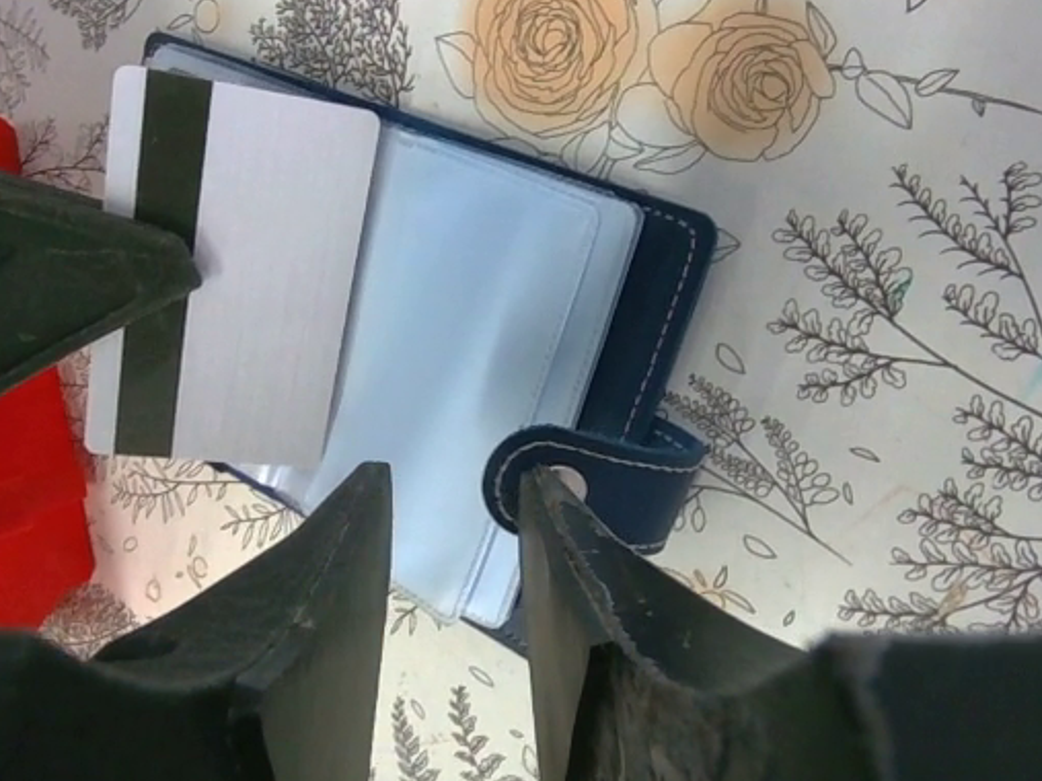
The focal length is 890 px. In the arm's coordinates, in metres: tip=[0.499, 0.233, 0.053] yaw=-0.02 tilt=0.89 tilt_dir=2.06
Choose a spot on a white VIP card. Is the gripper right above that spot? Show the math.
White VIP card: pixel (235, 159)
Where the gripper would land: (571, 435)
Offset right in the picture ≈ -0.060 m
Offset up in the picture ≈ 0.058 m
Picture right, in the arm's axes = (cos(yaw), sin(yaw)) = (cos(-0.02), sin(-0.02)) = (1.000, -0.020)
Picture up, in the arm's axes = (-sin(yaw), cos(yaw)) = (0.020, 1.000)
Move = offset right * picture right + offset up * picture up = -0.060 * (1.000, -0.020) + 0.058 * (0.020, 1.000) = (-0.059, 0.059) m
Goal = tip + move = (0.499, 0.233) + (-0.059, 0.059) = (0.440, 0.292) m
Distance to move = sqrt((-0.059)^2 + 0.059^2) = 0.083 m
Lined up (within 0.02 m)? 0.083 >= 0.02, so no
